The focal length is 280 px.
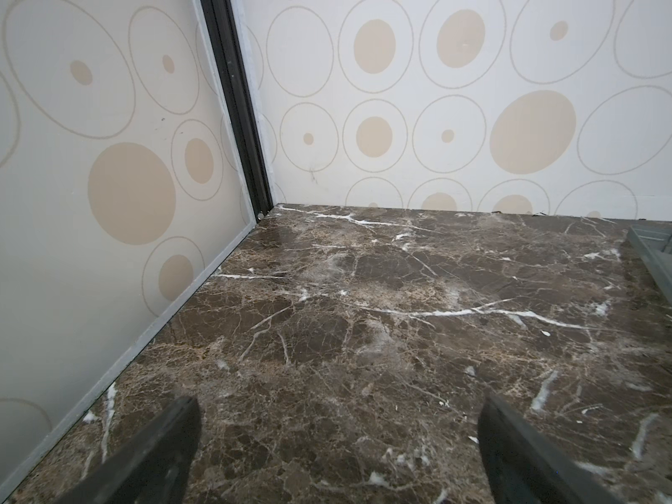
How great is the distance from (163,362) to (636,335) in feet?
1.359

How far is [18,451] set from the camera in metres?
0.237

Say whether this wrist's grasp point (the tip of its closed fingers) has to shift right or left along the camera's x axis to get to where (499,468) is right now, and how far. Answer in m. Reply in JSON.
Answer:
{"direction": "right", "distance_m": 0.048}

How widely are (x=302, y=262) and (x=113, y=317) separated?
0.213 metres

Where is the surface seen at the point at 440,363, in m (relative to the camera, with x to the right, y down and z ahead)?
(0.087, 0.086, 0.233)

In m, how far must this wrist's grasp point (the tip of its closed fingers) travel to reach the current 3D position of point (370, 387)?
0.140

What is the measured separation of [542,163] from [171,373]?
0.528 meters

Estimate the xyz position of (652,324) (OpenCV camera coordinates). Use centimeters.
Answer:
(27.9, 5.9, 24.6)

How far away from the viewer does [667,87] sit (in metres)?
0.340

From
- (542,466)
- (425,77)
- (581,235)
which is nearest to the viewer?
(542,466)

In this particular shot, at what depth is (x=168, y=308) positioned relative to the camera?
0.378 metres

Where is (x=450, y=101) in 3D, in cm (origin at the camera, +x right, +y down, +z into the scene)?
(16.6, -20.4, 40.6)

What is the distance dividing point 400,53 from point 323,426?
43.3 cm

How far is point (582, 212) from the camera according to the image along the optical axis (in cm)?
42.9

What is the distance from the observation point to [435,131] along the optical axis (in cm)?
43.1

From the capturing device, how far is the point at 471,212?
1.406ft

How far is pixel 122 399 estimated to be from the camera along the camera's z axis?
233mm

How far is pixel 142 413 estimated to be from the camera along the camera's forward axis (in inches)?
8.73

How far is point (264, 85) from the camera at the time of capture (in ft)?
1.518

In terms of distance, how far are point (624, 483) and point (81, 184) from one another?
46.1cm

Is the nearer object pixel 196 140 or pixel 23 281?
pixel 23 281

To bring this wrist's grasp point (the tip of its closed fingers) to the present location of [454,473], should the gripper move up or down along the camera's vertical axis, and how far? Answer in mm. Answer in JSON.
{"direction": "down", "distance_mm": 77}

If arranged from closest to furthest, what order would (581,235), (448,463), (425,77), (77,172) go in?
(448,463) → (77,172) → (581,235) → (425,77)

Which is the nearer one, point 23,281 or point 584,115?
point 23,281

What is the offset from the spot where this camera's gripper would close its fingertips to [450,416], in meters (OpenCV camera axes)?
(0.081, 0.058, 0.105)

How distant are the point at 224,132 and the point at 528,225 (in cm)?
47.9

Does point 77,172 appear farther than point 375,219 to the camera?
No
